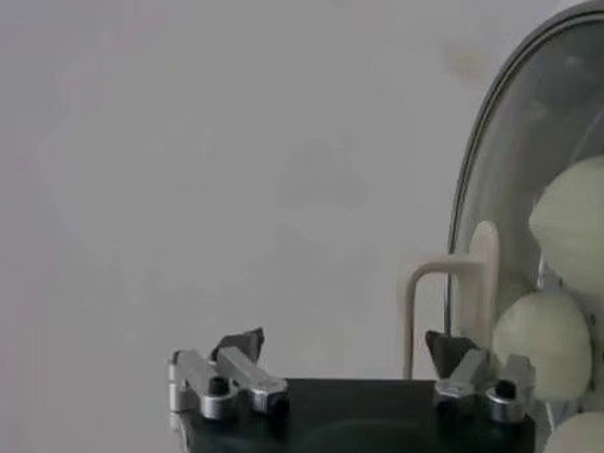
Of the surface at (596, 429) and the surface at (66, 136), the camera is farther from the surface at (66, 136).
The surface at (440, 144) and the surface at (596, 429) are 0.37 metres apart.
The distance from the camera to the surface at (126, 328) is 0.51 metres.
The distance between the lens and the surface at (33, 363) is 0.50 metres.
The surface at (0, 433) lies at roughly 0.50 metres from the camera.
